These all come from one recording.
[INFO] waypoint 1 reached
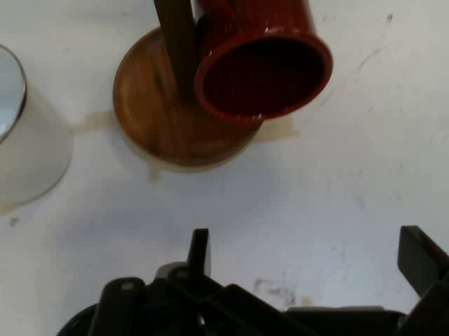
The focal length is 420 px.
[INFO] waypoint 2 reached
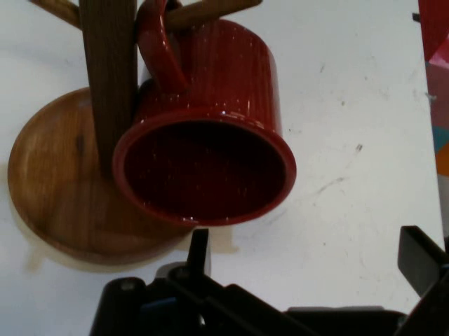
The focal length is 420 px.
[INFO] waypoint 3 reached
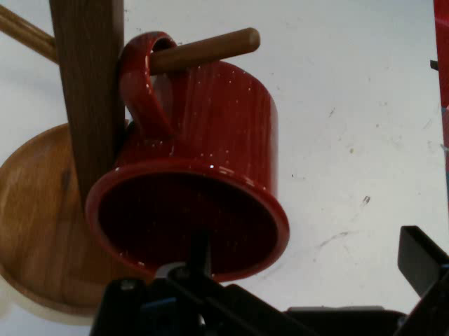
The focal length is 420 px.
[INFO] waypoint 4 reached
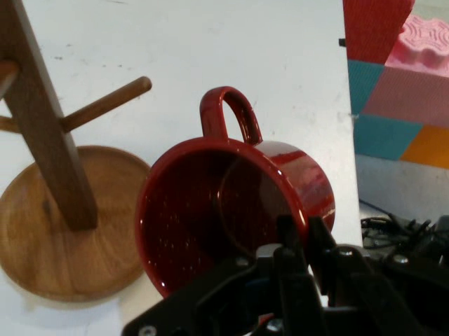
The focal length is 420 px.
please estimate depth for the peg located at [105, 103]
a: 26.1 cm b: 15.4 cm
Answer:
a
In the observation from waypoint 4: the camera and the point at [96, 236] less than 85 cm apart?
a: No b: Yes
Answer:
b
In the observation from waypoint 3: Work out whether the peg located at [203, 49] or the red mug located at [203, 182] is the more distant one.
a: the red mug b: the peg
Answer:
a
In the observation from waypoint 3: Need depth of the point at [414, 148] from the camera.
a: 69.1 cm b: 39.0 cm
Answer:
b
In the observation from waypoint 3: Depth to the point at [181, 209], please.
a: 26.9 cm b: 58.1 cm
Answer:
a
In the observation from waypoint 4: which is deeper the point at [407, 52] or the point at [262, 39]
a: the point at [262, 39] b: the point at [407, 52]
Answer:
b
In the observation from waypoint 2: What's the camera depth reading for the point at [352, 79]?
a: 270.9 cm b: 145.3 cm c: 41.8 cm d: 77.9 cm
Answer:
c
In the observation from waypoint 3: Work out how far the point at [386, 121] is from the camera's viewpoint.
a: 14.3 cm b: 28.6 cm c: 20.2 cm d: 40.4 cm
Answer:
d
